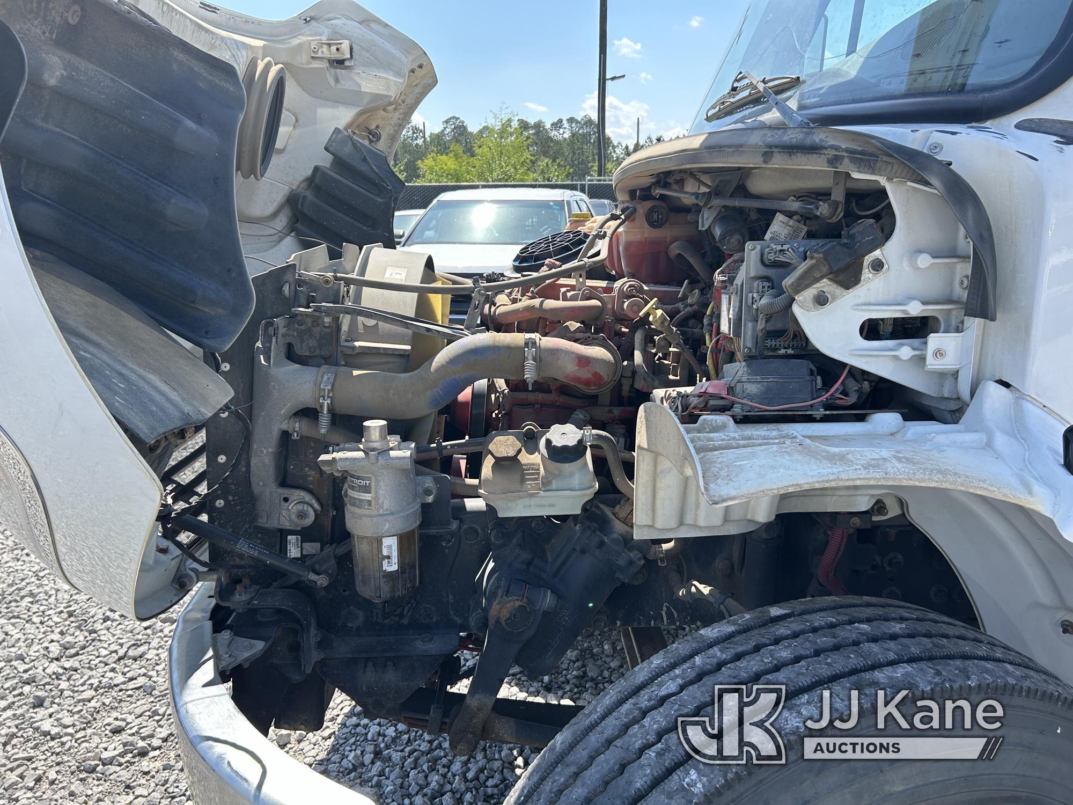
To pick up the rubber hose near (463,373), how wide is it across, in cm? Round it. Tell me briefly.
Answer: I'd say 9 centimetres.
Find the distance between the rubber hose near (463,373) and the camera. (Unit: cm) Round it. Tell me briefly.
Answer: Maybe 173 centimetres.
